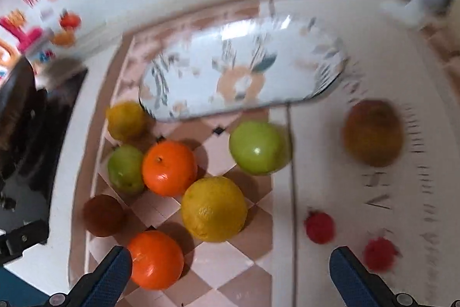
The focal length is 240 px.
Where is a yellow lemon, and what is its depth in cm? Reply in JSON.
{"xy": [213, 207], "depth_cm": 21.0}
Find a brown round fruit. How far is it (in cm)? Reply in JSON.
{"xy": [372, 132], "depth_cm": 17.8}
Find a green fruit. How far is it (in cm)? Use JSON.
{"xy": [123, 163], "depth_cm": 26.4}
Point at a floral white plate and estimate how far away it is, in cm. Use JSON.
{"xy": [256, 62], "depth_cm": 29.3}
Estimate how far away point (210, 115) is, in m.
0.30
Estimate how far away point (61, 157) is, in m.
0.39
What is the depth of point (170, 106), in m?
0.31
